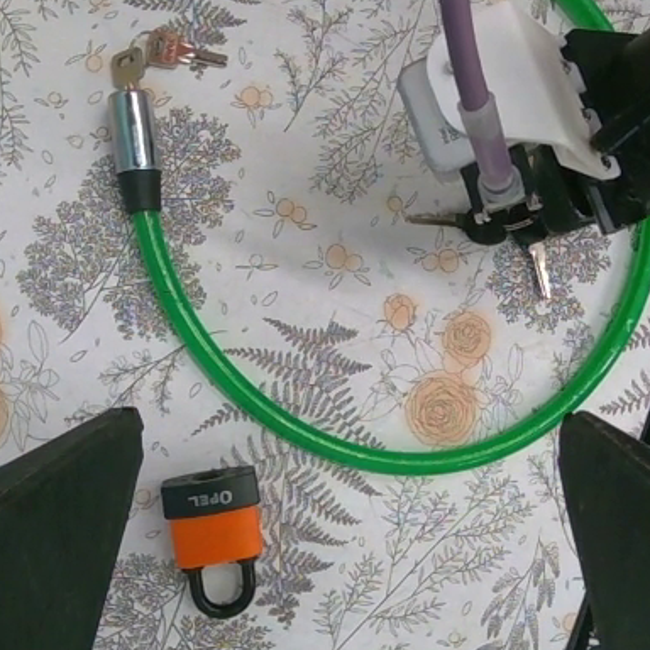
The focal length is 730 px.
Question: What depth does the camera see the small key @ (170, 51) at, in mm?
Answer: I'd say 371 millimeters.

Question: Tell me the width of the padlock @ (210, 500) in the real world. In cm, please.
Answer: It's about 4.1 centimeters across.

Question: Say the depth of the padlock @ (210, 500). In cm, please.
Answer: Somewhere near 34.4 centimeters.

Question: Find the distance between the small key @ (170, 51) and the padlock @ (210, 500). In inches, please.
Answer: 8.9 inches

